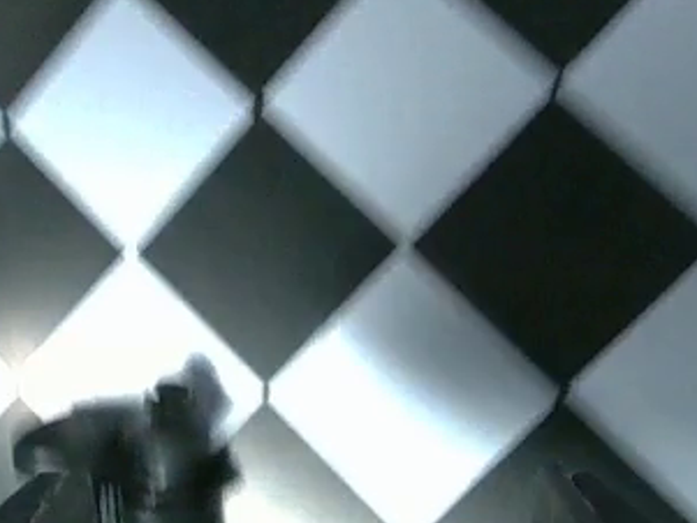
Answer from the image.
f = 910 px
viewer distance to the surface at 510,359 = 5.4 inches
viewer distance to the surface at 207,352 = 5.7 inches
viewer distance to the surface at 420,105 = 5.3 inches
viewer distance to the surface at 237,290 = 5.7 inches
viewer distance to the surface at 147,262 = 5.8 inches
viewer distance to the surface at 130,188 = 5.7 inches
